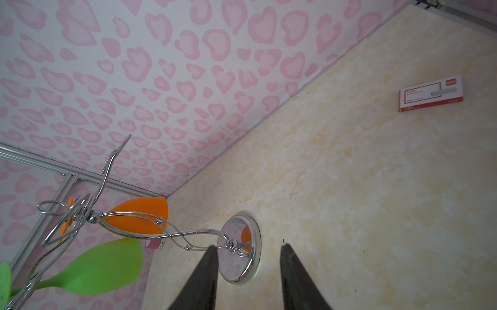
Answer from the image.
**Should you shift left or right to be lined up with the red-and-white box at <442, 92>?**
right

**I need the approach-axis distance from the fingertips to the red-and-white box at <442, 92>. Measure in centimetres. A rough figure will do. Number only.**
22

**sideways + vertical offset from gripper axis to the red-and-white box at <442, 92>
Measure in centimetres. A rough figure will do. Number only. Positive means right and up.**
30, 5

